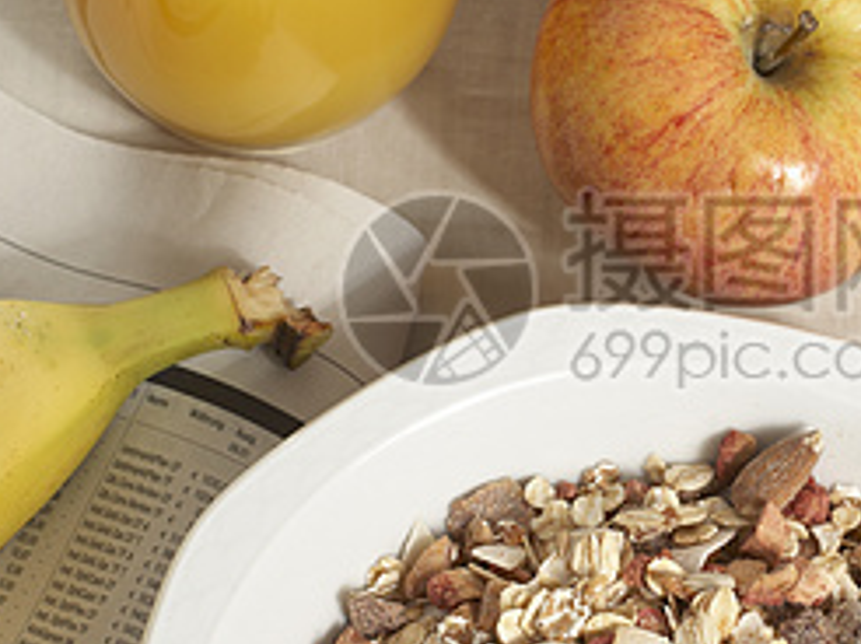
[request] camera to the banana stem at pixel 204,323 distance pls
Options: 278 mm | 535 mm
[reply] 535 mm
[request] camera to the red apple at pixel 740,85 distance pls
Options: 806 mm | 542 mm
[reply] 542 mm
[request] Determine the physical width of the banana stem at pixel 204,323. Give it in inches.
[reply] 0.5 in
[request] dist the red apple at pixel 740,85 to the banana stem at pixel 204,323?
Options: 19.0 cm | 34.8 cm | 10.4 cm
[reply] 10.4 cm
